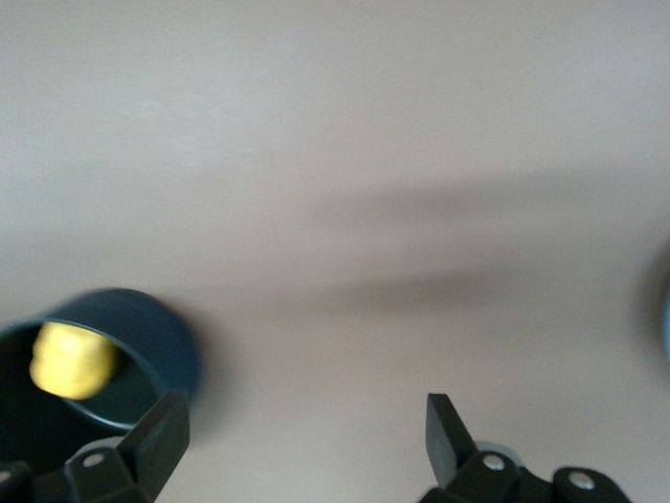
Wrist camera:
(1) Is the potato less than 700 millimetres out from the lens? Return JSON.
Solution: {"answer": true}
